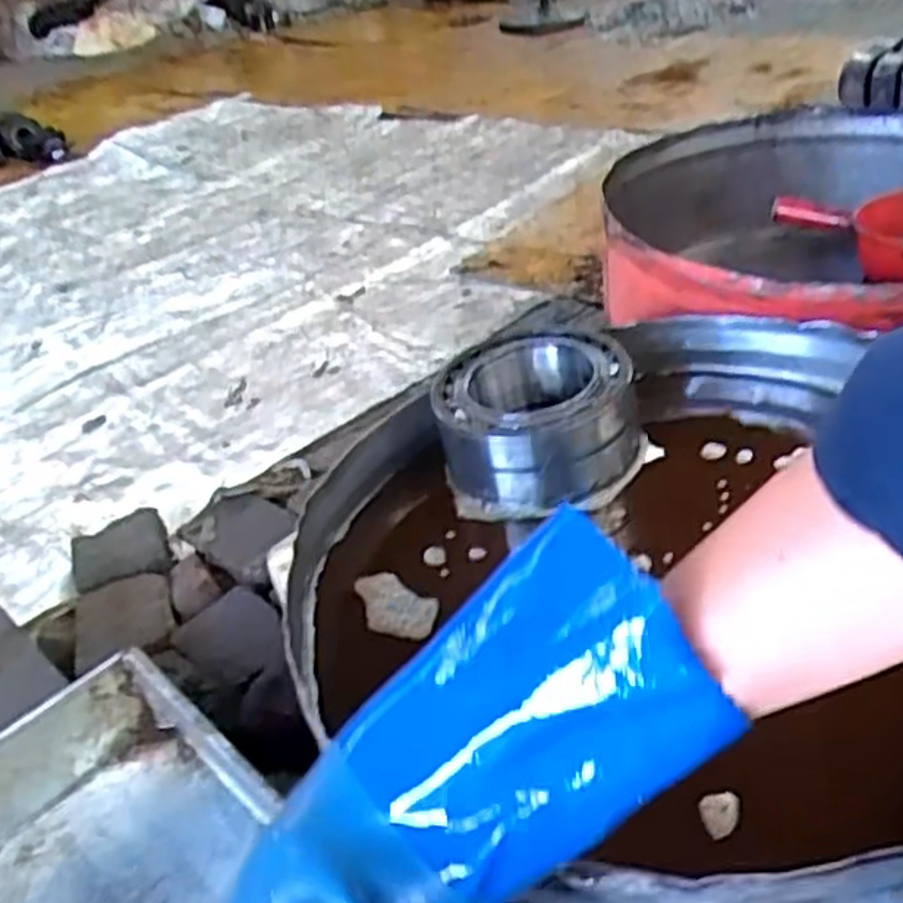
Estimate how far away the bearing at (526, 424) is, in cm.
83.8
